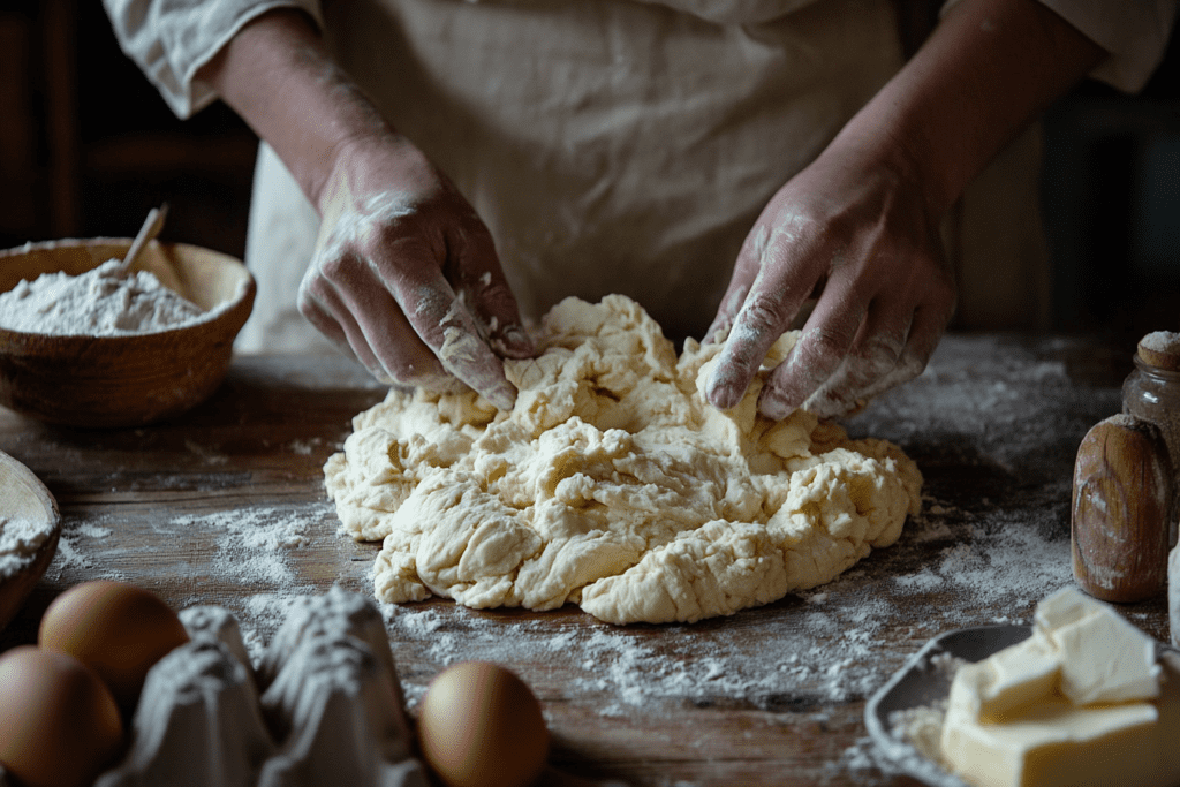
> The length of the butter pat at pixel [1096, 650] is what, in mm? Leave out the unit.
60
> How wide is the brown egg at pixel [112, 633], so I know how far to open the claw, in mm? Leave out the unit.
40
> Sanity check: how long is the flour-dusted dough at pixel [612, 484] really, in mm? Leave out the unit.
320
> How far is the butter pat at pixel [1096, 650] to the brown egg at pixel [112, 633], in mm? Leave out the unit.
415
